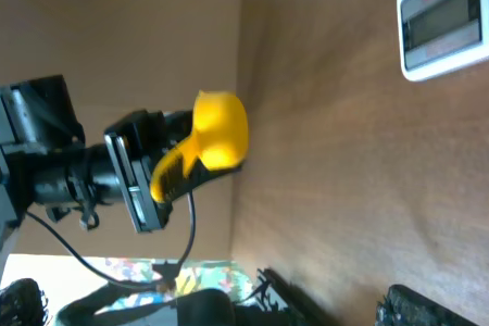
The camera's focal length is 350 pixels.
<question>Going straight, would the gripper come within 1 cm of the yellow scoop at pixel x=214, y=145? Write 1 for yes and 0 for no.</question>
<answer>0</answer>
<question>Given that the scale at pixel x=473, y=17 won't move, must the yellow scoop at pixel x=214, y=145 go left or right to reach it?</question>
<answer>right</answer>
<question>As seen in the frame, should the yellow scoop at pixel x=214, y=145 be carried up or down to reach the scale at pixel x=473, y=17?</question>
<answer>up</answer>
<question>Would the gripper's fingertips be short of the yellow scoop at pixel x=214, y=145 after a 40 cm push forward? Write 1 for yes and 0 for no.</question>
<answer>0</answer>
